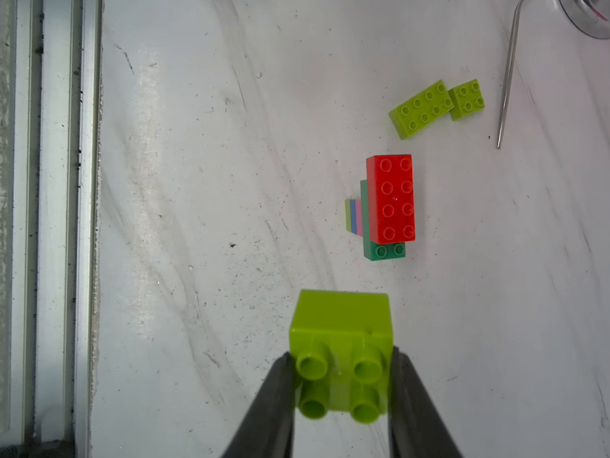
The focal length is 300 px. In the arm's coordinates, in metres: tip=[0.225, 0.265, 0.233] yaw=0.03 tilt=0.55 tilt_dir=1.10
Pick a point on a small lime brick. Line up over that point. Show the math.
Small lime brick: pixel (341, 329)
Spot straight below the gripper: (342, 373)
Gap right in the image ~ -0.002 m
Gap up in the image ~ 0.015 m
Image right, in the arm's axes = (cos(yaw), sin(yaw)) = (cos(0.03), sin(0.03)) = (1.000, 0.030)
Image up, in the arm's axes = (-sin(yaw), cos(yaw)) = (-0.030, 1.000)
Move = gap right * image right + gap up * image up = -0.002 * (1.000, 0.030) + 0.015 * (-0.030, 1.000) = (-0.002, 0.015) m
Target = tip + move = (0.225, 0.265) + (-0.002, 0.015) = (0.223, 0.280) m
Distance to move = sqrt((-0.002)**2 + 0.015**2) = 0.015 m
Already lined up (within 0.02 m)? 0.015 < 0.02, so yes
